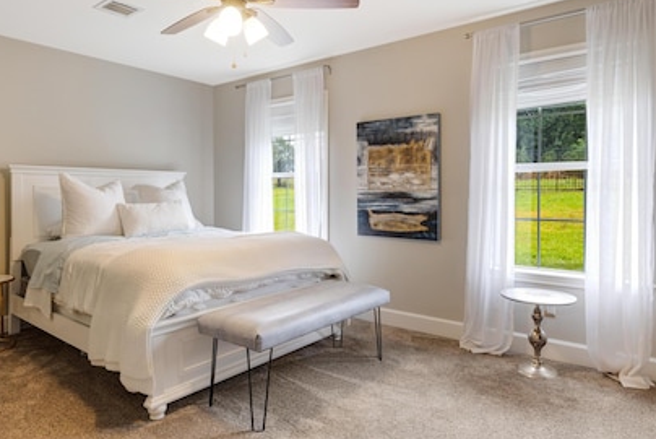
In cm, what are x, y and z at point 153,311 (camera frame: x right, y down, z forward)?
(-91, 47, 224)

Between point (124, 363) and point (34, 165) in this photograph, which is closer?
point (124, 363)

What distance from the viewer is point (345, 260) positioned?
4221mm

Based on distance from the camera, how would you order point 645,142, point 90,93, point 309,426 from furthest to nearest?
point 90,93 > point 645,142 > point 309,426

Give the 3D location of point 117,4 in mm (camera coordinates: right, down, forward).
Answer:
(-1531, -1567, 2995)

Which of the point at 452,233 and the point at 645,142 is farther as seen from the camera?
the point at 452,233

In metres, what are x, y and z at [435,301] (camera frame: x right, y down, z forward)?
(0.90, 0.68, 3.71)

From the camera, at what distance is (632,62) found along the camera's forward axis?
106 inches

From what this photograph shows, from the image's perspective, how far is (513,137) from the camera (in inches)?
124

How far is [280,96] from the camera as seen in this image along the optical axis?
15.3 feet

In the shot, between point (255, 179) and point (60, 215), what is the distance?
1.90 metres

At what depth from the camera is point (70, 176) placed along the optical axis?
3750 mm

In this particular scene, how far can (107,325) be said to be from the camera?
2.41 metres

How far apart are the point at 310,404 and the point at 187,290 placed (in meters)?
0.94

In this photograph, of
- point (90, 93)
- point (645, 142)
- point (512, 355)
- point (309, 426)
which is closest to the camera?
point (309, 426)

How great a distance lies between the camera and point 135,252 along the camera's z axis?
258 centimetres

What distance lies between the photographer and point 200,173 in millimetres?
5279

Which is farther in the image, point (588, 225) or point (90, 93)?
point (90, 93)

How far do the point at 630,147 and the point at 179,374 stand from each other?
304 cm

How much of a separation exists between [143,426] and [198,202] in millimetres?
3374

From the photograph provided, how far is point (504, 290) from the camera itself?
320 cm

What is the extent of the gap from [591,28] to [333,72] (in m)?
2.17

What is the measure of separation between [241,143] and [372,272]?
87.9 inches
